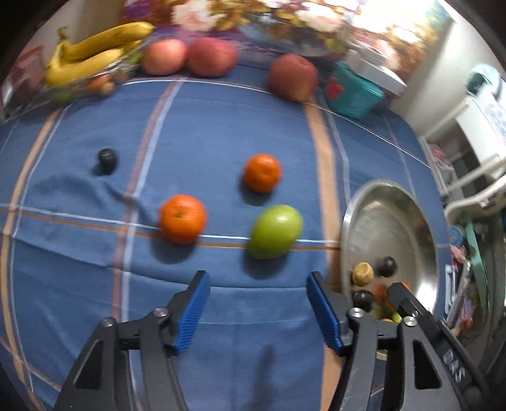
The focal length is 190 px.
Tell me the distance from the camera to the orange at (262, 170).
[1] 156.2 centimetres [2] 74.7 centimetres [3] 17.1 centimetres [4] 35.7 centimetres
[3]
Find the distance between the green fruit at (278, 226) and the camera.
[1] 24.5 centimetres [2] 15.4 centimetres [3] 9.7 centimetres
[2]
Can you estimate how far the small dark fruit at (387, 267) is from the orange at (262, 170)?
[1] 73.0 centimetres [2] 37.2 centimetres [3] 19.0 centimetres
[3]
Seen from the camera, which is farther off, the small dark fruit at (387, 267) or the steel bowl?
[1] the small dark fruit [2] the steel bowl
[2]
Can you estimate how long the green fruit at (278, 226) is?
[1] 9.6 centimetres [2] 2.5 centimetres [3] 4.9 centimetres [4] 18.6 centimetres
[3]
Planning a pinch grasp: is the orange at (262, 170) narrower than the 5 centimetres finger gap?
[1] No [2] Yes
[2]
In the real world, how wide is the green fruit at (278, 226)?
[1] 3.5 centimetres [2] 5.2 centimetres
[1]
